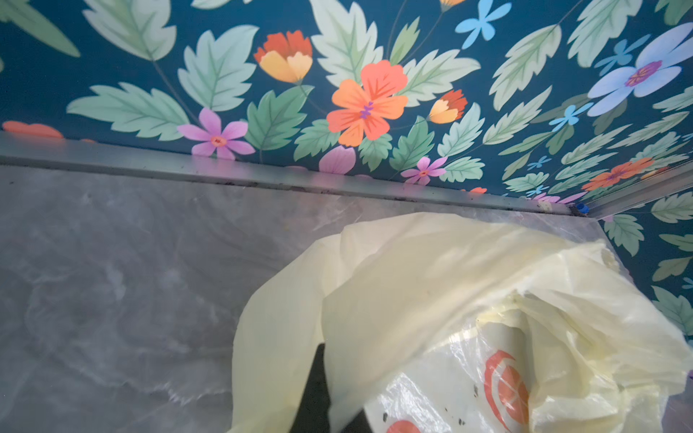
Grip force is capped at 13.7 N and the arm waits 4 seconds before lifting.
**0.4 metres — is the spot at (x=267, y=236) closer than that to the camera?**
yes

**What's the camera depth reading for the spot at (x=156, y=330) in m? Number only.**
0.157

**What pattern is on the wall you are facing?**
It has a pattern of colourful flowers and green leaves on a dark blue background.

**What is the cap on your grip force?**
My grip force is capped at 13.7 N.

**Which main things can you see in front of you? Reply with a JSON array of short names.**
["plastic bag", "grey surface", "floral-patterned wall", "metal strip"]

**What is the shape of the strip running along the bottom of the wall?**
It is long, straight and narrow.

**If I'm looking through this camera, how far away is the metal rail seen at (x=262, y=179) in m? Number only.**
0.239

